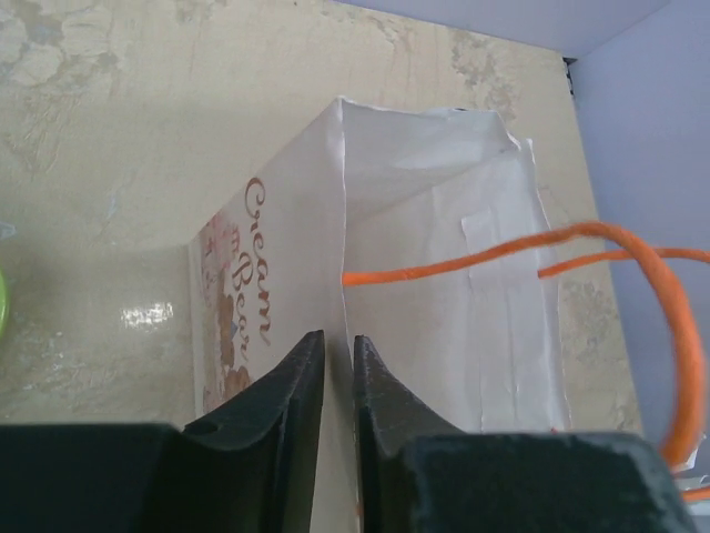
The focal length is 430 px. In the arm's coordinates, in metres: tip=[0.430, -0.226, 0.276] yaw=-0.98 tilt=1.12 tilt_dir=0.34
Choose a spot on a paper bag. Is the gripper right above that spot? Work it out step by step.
Paper bag: at (280, 255)
Spot straight below the gripper: (338, 341)
Offset right in the image ≈ -0.010 m
Offset up in the image ≈ 0.038 m
Image right, in the arm's axes = (cos(yaw), sin(yaw)) = (cos(-0.98), sin(-0.98)) = (0.557, -0.830)
Image up, in the arm's axes = (-sin(yaw), cos(yaw)) = (0.830, 0.557)
Move = offset right · image right + offset up · image up = -0.010 · (0.557, -0.830) + 0.038 · (0.830, 0.557) = (0.026, 0.029) m
Target = tip + move = (0.430, -0.226) + (0.026, 0.029) = (0.456, -0.197) m
Length of the move = √(0.026² + 0.029²) = 0.039 m
Lined up (within 0.02 m)? 0.039 ≥ 0.02, so no
